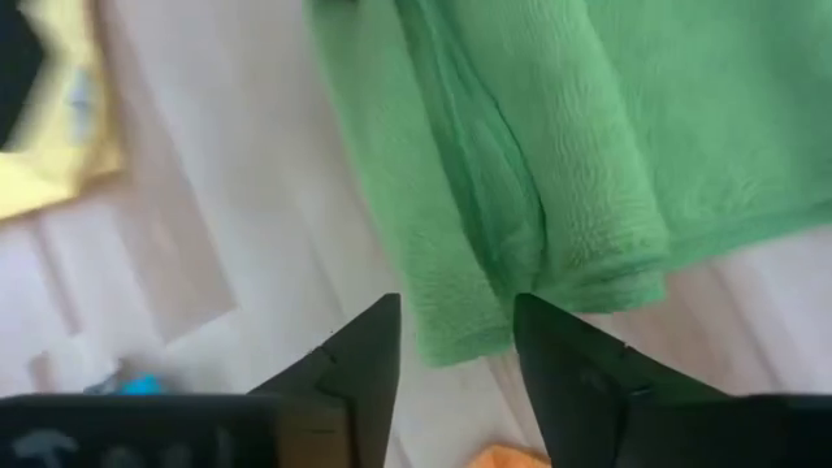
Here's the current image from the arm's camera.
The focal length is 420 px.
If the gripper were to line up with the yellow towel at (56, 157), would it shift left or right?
Left, no doubt.

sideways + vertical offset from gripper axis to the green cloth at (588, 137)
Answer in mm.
Go 33 millimeters right and 42 millimeters up.

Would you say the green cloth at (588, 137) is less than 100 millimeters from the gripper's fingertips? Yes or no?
yes

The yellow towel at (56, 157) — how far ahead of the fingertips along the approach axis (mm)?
It's 102 millimeters.

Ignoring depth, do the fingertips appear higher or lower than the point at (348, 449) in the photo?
The fingertips are higher in the photo.

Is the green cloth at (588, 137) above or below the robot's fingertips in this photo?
The green cloth at (588, 137) appears above the robot's fingertips in the photo.

